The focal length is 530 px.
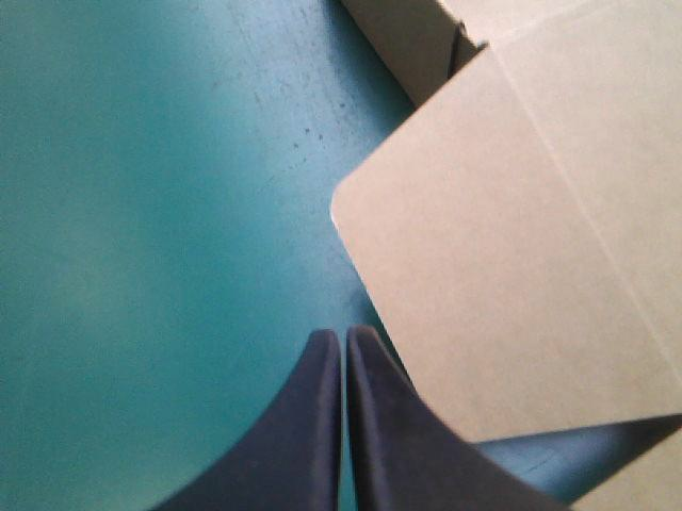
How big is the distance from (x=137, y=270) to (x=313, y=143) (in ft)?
0.44

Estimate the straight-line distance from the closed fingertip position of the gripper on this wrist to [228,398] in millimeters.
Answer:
176

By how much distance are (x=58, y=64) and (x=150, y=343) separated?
23.4 centimetres

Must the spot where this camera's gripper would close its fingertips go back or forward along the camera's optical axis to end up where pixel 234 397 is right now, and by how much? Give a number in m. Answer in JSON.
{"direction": "forward", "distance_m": 0.156}

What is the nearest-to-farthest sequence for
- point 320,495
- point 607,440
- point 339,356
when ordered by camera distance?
1. point 320,495
2. point 339,356
3. point 607,440

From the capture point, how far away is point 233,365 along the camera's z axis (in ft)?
0.93

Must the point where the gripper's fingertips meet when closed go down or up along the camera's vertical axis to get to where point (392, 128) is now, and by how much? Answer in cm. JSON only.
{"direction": "up", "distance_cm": 9.7}

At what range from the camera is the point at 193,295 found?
0.30 m

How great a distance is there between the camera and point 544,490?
0.25 m

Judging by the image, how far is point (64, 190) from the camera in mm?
344

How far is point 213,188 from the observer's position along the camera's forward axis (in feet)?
1.09

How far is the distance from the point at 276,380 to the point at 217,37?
0.828 feet

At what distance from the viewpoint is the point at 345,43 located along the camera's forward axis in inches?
14.67

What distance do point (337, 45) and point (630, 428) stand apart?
0.952 ft

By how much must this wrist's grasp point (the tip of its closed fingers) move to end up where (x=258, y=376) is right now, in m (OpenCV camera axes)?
(-0.043, 0.047, 0.160)

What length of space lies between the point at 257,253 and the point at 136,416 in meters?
0.11

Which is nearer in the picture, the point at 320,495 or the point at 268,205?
the point at 320,495

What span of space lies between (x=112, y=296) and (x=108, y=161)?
0.10m

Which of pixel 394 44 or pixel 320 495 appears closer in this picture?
pixel 320 495

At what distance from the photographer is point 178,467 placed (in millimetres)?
265

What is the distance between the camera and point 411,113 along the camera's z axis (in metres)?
0.34

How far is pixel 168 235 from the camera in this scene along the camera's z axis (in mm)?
322

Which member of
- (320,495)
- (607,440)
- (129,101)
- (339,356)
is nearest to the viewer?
(320,495)

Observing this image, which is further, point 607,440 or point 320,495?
point 607,440

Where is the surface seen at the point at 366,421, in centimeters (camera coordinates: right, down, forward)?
(0.4, 2.9, 8.0)

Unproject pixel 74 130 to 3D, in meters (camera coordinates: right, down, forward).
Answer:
(-0.180, -0.068, 0.365)

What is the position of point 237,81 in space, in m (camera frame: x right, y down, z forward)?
(-0.070, -0.103, 0.368)
